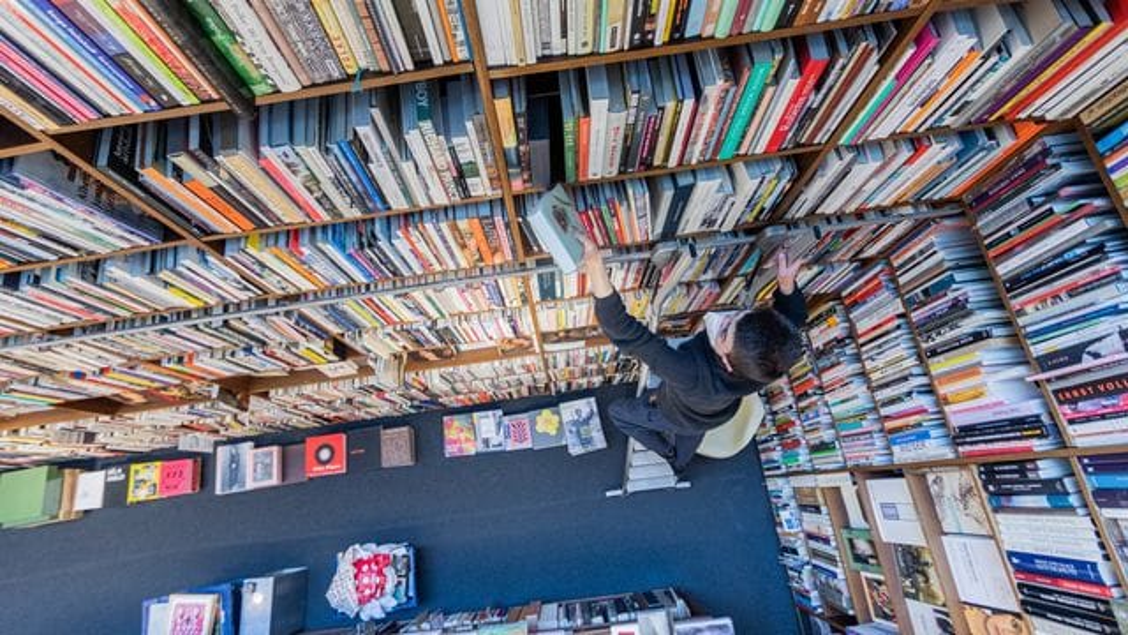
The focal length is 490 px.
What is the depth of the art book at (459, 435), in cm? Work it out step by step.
Endpoints: (459, 414), (459, 456)
Physical size ≈ 33.3 cm
Size in the image = 456 - 414 = 42 px
Distance = focal length × physical size / size in the image = 490 × 33.3 / 42 = 388.5 cm
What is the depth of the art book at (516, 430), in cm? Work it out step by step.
Endpoints: (517, 414), (517, 450)
Physical size ≈ 28.2 cm
Size in the image = 450 - 414 = 36 px
Distance = focal length × physical size / size in the image = 490 × 28.2 / 36 = 383.8 cm
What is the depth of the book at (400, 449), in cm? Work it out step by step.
Endpoints: (398, 426), (398, 467)
Physical size ≈ 31.8 cm
Size in the image = 467 - 426 = 41 px
Distance = focal length × physical size / size in the image = 490 × 31.8 / 41 = 380.0 cm
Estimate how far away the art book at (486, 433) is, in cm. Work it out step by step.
Endpoints: (488, 410), (488, 452)
Physical size ≈ 32.5 cm
Size in the image = 452 - 410 = 42 px
Distance = focal length × physical size / size in the image = 490 × 32.5 / 42 = 379.2 cm
